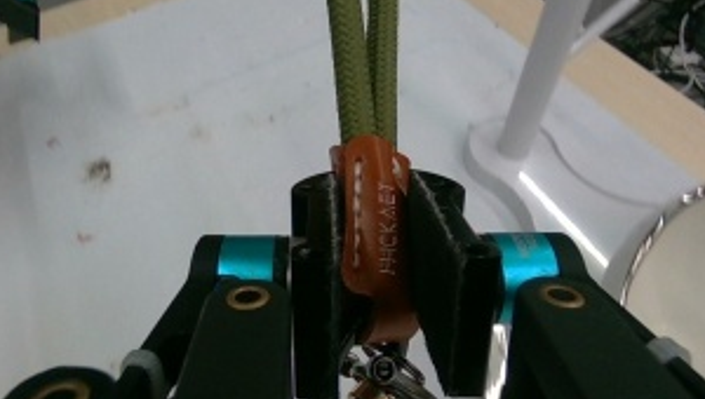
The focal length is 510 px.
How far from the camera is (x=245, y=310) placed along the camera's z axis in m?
0.07

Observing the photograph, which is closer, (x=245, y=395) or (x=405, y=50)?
(x=245, y=395)

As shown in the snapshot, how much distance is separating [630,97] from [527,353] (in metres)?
0.41

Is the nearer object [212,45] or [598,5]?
[212,45]

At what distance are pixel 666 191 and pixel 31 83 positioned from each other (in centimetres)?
47.1

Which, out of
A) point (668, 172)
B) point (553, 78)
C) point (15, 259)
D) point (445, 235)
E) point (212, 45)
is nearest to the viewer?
point (445, 235)

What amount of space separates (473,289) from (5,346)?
298 mm

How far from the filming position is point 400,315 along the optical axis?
0.306 feet

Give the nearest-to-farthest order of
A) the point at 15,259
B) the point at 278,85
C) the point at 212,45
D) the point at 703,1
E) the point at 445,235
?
the point at 445,235 < the point at 15,259 < the point at 278,85 < the point at 212,45 < the point at 703,1

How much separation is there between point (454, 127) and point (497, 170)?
54mm

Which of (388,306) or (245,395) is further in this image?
(388,306)

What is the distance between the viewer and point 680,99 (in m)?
0.41

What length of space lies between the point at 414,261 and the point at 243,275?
0.103 ft

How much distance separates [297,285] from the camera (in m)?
0.08

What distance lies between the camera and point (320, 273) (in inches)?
3.02

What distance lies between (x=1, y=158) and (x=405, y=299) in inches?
14.75

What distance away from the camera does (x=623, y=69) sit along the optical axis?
430 mm

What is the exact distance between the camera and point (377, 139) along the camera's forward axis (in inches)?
4.02

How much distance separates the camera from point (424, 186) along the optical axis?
9.6 centimetres

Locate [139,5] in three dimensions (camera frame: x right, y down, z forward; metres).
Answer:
(-0.212, -0.194, 0.494)

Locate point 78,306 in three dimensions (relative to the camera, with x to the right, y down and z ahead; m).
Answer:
(-0.159, 0.062, 0.287)

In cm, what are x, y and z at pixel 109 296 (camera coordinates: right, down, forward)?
(-14.3, 5.7, 29.0)

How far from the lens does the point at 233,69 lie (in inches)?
16.07
